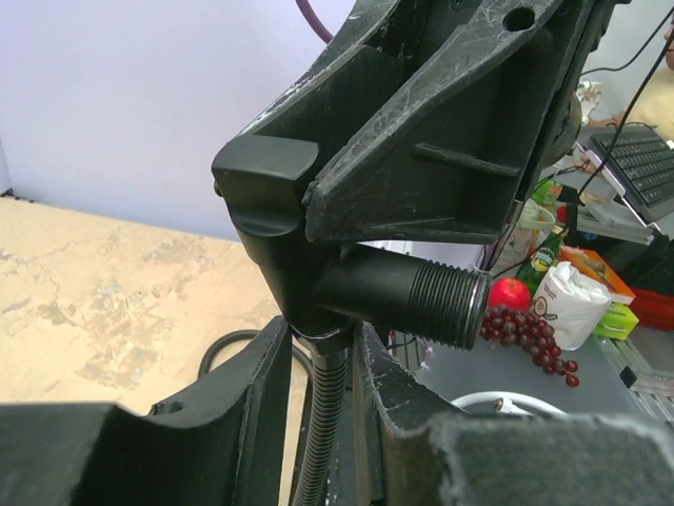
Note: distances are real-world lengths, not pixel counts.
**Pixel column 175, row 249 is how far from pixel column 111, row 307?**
0.191 m

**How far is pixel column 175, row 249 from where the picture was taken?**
0.799 m

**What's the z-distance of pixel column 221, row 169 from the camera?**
0.094 m

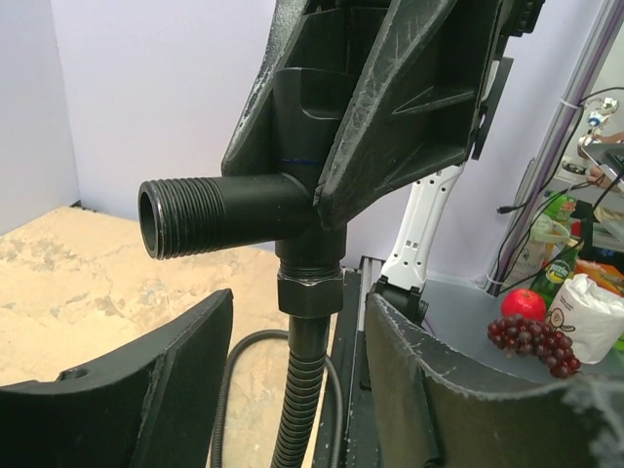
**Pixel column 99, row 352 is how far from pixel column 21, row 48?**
0.620 m

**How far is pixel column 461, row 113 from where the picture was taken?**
0.139 m

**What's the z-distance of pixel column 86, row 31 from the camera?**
0.788 m

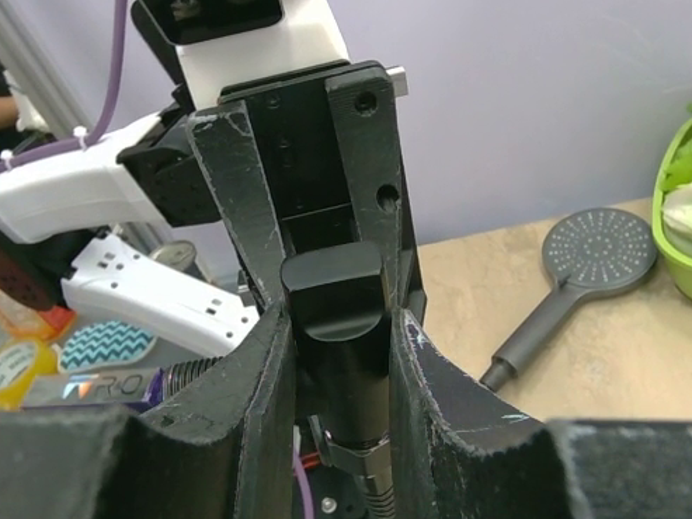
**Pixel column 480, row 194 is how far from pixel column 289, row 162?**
0.555 m

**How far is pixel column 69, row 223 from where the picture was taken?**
0.408 m

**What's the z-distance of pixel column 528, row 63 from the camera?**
0.610 m

